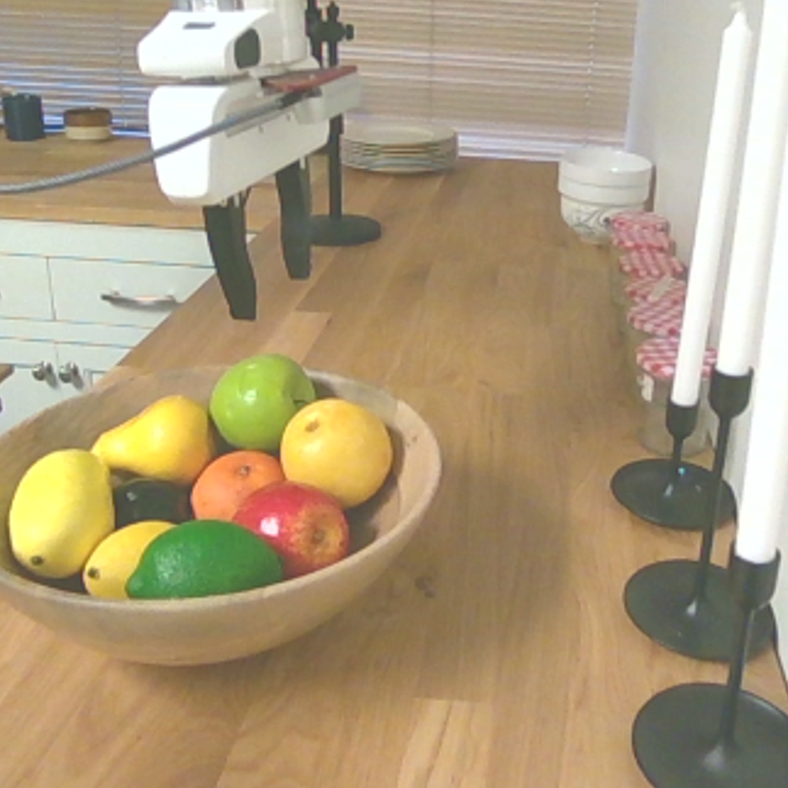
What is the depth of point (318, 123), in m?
0.739
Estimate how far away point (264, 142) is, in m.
0.657
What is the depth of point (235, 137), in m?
0.619
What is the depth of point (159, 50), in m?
0.581
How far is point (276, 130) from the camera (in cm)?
67.4
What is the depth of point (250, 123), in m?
0.637
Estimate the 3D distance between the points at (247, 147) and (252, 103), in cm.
3.2
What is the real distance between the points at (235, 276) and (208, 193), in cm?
8.3
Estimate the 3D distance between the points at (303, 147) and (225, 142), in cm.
11.4
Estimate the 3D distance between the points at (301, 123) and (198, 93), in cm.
13.8
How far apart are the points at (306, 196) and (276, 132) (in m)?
0.079
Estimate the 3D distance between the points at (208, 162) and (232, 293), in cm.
11.7
